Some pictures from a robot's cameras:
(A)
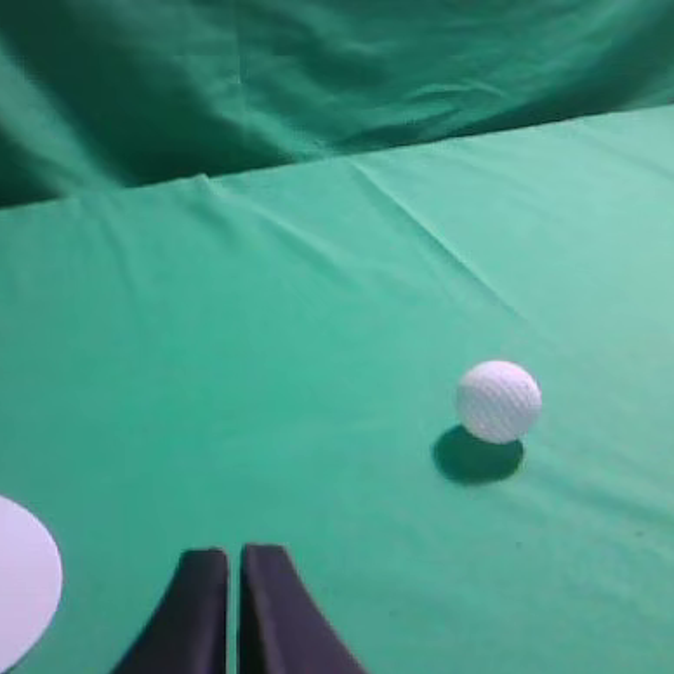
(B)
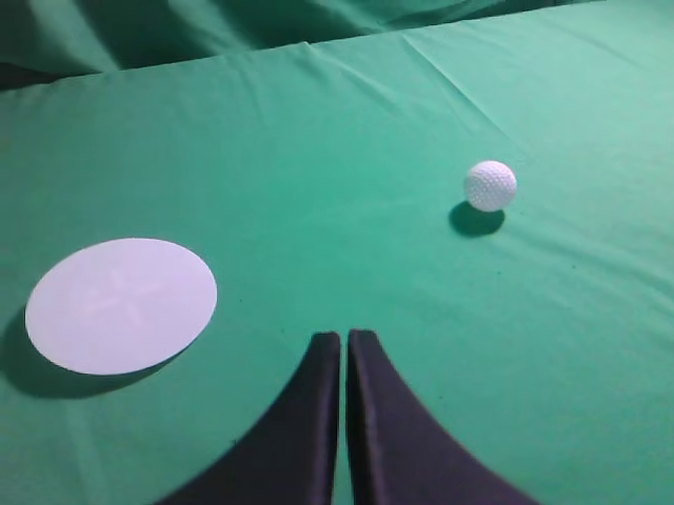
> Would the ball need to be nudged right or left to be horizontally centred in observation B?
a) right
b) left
b
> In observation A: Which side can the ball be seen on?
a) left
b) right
b
